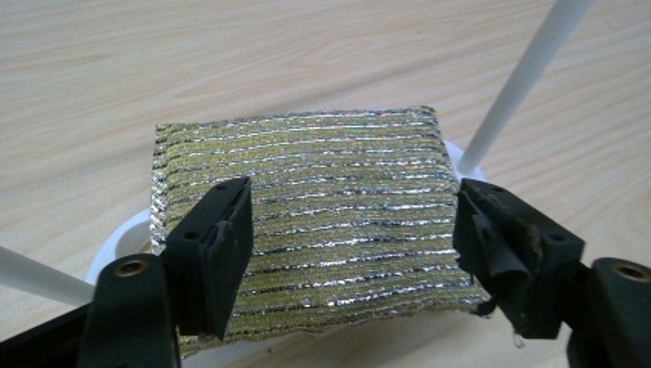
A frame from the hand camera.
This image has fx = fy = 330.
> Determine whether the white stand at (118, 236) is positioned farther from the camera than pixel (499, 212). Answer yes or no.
Yes
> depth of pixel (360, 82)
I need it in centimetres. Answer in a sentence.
Looking through the camera, pixel (360, 82) is about 21.1 centimeters away.
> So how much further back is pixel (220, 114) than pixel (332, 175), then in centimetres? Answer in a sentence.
Pixel (220, 114) is farther from the camera than pixel (332, 175) by 6.7 centimeters.
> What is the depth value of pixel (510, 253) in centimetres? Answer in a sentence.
In this image, the depth of pixel (510, 253) is roughly 7.3 centimeters.
